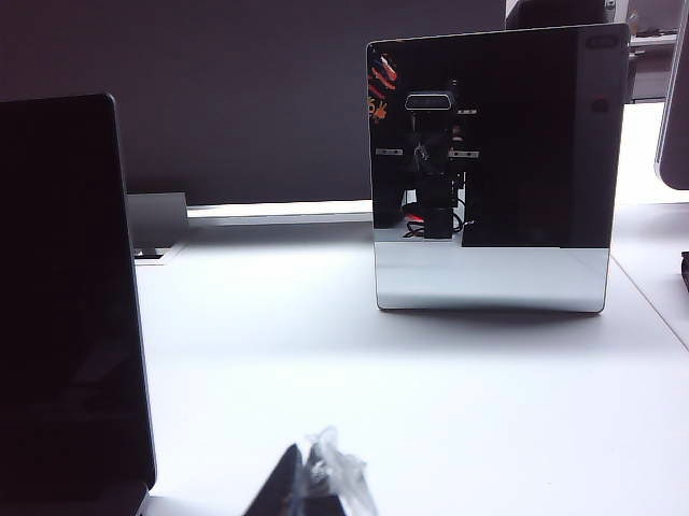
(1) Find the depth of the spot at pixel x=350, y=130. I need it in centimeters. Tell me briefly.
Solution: Looks like 64.8 centimeters.
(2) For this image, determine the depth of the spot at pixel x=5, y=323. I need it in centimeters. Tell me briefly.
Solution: Maybe 24.2 centimeters.
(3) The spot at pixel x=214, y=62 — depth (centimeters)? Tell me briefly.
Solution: Estimated at 62.7 centimeters.
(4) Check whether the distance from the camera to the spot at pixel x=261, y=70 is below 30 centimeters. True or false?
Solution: false
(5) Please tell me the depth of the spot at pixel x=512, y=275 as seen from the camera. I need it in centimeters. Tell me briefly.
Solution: That's 43.2 centimeters.
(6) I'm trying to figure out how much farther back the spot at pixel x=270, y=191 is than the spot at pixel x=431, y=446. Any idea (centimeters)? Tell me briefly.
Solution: Around 38.7 centimeters deeper.
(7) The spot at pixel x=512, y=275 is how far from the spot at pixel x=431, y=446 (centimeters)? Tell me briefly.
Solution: About 18.4 centimeters, straight-line.
